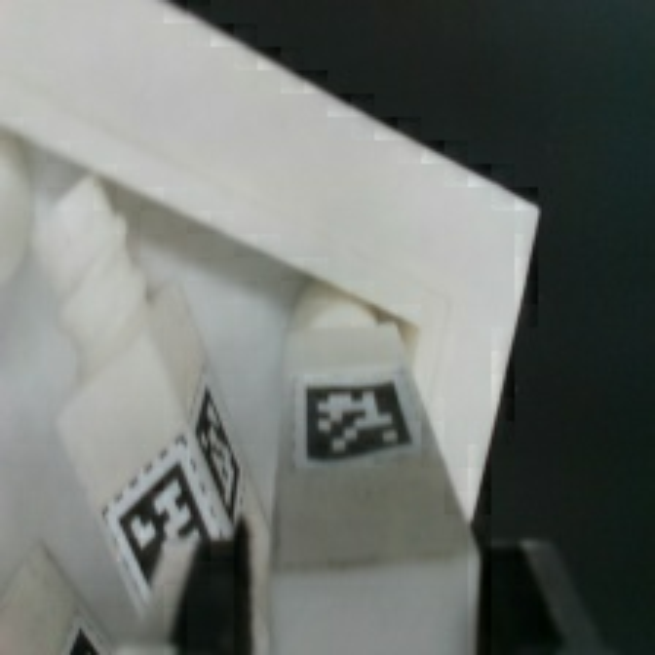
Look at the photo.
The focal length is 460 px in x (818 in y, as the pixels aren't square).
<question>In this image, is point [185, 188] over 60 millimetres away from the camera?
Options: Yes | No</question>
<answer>Yes</answer>
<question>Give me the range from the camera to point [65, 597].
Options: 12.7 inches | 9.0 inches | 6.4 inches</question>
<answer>6.4 inches</answer>
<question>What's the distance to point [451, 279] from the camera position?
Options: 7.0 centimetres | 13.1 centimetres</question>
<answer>13.1 centimetres</answer>
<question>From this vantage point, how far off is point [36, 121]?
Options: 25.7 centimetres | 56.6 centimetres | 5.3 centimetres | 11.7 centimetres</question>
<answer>11.7 centimetres</answer>
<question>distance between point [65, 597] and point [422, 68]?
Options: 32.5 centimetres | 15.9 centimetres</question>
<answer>15.9 centimetres</answer>
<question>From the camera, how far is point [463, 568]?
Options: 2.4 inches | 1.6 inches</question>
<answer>2.4 inches</answer>
